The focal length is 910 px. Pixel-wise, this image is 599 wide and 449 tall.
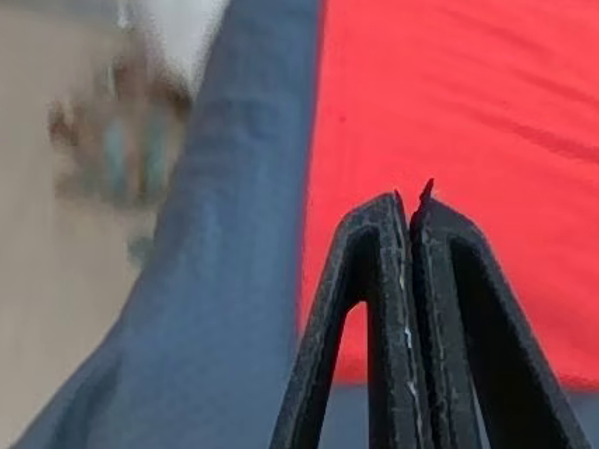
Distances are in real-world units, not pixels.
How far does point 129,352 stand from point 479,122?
8.40 inches

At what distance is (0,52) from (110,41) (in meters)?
0.158

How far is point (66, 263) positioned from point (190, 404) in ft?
2.522

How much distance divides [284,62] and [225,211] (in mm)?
114

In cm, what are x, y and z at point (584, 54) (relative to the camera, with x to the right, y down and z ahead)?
(16.6, -10.0, 53.1)

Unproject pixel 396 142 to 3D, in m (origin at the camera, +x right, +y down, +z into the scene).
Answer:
(0.048, -0.041, 0.456)

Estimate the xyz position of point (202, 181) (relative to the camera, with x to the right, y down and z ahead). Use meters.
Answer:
(-0.050, -0.022, 0.472)

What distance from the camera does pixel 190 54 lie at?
3.597 feet

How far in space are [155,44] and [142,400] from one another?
30.17 inches

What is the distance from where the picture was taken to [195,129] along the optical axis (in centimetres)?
52.5

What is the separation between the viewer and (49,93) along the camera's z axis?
1.309m

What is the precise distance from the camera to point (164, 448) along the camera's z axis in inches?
16.09

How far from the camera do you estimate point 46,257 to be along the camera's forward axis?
3.730 feet

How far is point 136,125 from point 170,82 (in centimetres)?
7.7

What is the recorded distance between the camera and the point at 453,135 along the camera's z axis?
467 mm

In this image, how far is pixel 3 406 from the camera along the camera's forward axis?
3.318 feet

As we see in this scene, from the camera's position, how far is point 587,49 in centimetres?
53.4

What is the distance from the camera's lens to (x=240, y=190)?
0.453m
